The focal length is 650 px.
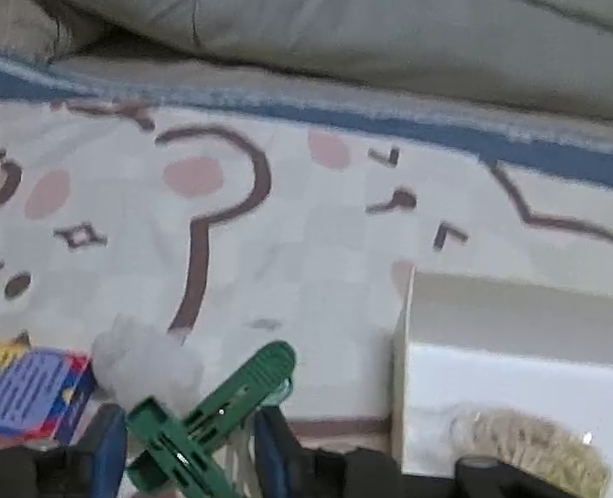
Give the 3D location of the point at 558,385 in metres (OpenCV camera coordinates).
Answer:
(0.149, 0.077, 0.355)

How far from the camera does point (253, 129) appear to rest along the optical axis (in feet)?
1.62

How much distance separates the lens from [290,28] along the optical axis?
0.63m

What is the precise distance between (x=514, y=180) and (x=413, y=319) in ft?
0.64

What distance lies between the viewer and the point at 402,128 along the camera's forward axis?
544mm

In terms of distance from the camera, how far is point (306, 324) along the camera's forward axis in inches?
14.70

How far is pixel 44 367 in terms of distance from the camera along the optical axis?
307mm

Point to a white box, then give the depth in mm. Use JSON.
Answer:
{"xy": [599, 378], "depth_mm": 361}

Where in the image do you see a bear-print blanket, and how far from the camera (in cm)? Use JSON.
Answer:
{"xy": [93, 213], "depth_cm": 42.6}

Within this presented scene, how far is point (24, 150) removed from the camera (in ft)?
1.53

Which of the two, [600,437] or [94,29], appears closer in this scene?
[600,437]

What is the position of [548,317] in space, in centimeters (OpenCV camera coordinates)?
(14.0, 3.8, 35.6)

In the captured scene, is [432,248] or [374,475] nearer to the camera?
[374,475]

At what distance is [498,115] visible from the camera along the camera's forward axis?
0.64 meters

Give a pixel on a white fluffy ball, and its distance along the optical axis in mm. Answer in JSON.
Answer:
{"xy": [143, 362], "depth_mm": 279}

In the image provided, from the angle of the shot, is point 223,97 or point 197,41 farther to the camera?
point 197,41

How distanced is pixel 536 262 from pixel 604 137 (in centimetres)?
27.3

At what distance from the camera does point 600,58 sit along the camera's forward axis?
0.64 m

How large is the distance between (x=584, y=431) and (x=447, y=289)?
4.45 inches

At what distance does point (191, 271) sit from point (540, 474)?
0.770 feet
